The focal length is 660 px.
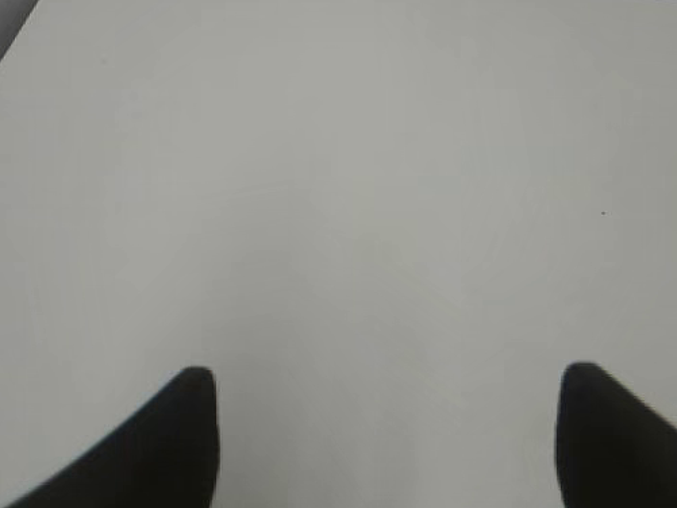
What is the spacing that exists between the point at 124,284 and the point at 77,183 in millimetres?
98

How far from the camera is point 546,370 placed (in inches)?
16.27

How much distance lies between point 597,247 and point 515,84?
178mm

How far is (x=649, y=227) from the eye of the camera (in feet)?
1.575

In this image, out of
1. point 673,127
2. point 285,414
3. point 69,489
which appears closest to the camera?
point 69,489

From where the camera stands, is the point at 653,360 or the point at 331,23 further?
the point at 331,23

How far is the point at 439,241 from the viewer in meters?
0.468

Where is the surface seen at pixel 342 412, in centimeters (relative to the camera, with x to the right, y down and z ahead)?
(0.3, 9.2, 39.4)

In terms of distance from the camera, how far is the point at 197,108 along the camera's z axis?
1.757 ft

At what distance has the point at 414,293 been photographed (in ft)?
1.451

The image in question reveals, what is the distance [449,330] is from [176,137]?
0.843ft

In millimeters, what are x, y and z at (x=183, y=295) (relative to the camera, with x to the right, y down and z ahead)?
(-100, 26, 436)

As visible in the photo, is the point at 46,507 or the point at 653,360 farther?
the point at 653,360

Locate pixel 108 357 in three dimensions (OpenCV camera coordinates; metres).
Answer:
(-0.136, 0.061, 0.410)

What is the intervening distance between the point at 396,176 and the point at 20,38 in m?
0.346

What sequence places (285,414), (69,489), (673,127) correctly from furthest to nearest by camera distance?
(673,127), (285,414), (69,489)

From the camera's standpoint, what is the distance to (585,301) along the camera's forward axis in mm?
443

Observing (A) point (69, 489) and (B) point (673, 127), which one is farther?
(B) point (673, 127)

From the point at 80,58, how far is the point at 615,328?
470 mm

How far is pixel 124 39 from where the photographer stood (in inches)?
22.93

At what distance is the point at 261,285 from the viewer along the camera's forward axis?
44.2 cm

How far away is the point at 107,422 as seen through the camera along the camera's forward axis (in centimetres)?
38.8
